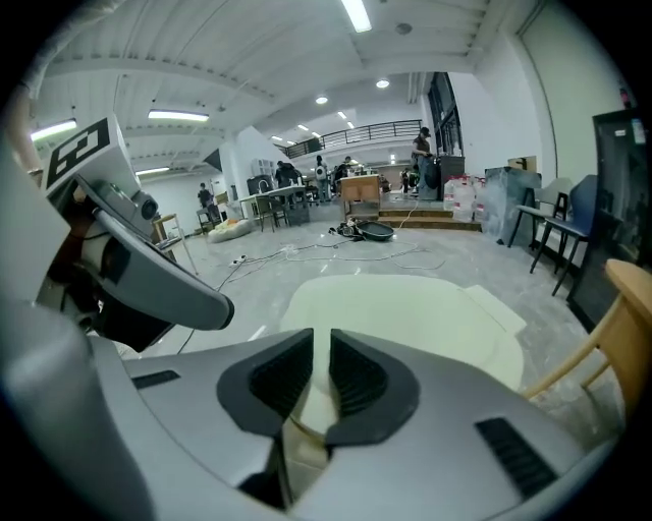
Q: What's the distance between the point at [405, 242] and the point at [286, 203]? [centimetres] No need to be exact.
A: 260 centimetres
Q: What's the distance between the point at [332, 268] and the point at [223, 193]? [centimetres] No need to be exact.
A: 516 centimetres
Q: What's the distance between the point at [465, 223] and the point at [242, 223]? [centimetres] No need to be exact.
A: 391 centimetres
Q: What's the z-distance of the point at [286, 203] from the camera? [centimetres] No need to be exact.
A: 319 centimetres
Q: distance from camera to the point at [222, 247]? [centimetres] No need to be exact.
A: 232 centimetres
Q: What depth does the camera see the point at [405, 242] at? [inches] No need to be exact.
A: 57 inches
